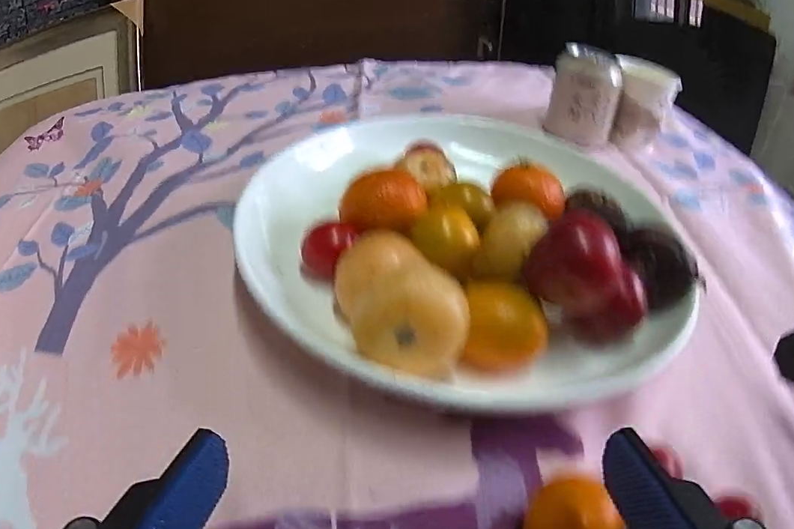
Prompt: I need the width of the big yellow fruit at (410, 324).
[A] 1 cm
[B] 2 cm
[C] 4 cm
Response: [C] 4 cm

Prompt: Which is closer to where the photo was taken from, the big yellow fruit at (410, 324) or the dark round fruit at (668, 270)?
[A] the dark round fruit
[B] the big yellow fruit
Response: [B] the big yellow fruit

Prompt: The white plate — depth?
[A] 27 cm
[B] 58 cm
Response: [A] 27 cm

